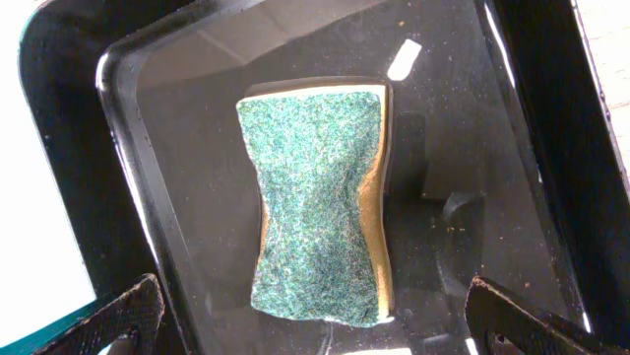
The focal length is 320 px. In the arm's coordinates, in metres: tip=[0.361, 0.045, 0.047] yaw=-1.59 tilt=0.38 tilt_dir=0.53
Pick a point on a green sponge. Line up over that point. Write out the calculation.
Green sponge: pixel (315, 198)
Going straight down, the gripper lands at: (326, 260)
Offset right in the image ≈ -0.004 m
Offset up in the image ≈ 0.024 m
Image right, in the arm's axes = (cos(yaw), sin(yaw)) = (cos(-1.59), sin(-1.59)) = (-0.019, -1.000)
Image up, in the arm's axes = (-sin(yaw), cos(yaw)) = (1.000, -0.019)
Move = offset right × image right + offset up × image up = -0.004 × (-0.019, -1.000) + 0.024 × (1.000, -0.019) = (0.024, 0.004) m
New position = tip + move = (0.361, 0.045) + (0.024, 0.004) = (0.385, 0.049) m
Length of the move = √(0.024² + 0.004²) = 0.024 m
Lined up before moving (within 0.02 m)? 0.024 ≥ 0.02, so no
